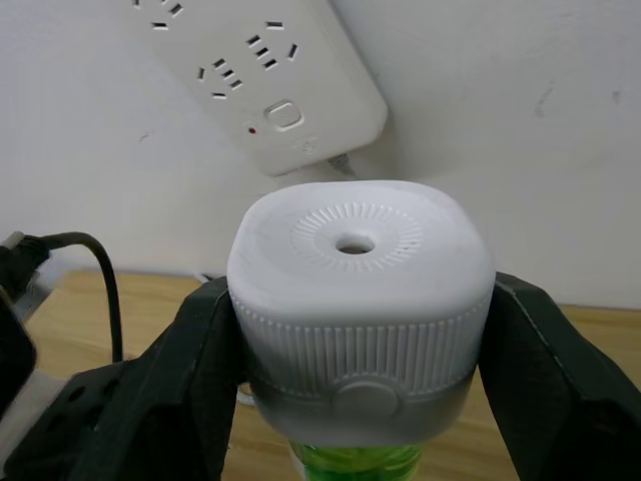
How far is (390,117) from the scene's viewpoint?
8.13 inches

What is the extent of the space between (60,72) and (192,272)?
247 mm

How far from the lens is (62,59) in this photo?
9.85 inches

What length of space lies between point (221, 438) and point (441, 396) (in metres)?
0.043

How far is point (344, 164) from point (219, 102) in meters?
0.080

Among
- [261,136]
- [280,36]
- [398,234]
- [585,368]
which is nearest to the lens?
[585,368]

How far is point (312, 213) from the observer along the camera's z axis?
9.9cm

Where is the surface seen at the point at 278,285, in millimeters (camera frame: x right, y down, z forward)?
(-8, 8, 73)

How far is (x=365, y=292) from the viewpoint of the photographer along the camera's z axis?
0.070m

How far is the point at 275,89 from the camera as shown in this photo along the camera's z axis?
0.184 meters

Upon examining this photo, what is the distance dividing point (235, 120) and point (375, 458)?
6.66 inches

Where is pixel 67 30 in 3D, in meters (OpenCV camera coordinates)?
(-0.153, -0.127, 0.230)

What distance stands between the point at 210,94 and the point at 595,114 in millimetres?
184

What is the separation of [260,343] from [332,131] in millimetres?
143

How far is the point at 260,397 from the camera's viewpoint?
8.4 cm

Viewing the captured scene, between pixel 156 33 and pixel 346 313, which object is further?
pixel 156 33

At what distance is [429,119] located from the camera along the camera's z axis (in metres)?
0.203

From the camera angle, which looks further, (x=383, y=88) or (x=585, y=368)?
(x=383, y=88)

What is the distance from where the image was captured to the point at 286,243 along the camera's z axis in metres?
0.086

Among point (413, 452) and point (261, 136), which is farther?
point (261, 136)

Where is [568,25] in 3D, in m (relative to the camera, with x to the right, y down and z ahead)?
(0.099, -0.087, 0.154)

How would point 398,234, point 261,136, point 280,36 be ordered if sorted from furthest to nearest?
1. point 261,136
2. point 280,36
3. point 398,234

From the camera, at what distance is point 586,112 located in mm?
179
